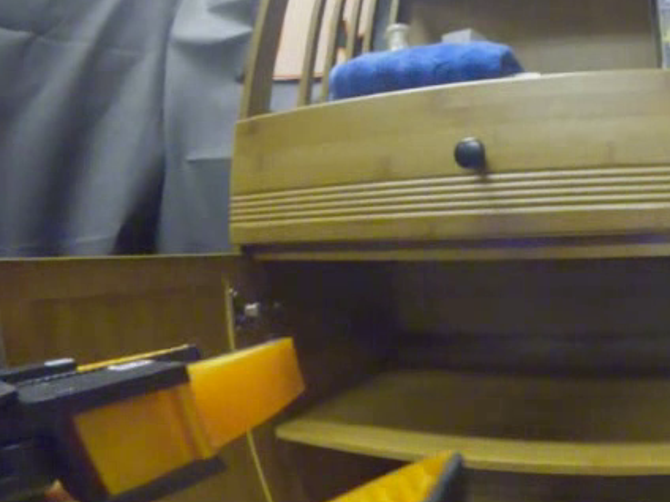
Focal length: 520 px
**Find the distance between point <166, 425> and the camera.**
Close to 21.6 centimetres.

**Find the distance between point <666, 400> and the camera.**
Close to 45.0 centimetres.

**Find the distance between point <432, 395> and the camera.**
Close to 59.9 centimetres.

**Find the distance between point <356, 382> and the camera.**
Close to 67.4 centimetres.

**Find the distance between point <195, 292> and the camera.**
Close to 47.0 centimetres.

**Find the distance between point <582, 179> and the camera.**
Close to 34.5 centimetres.

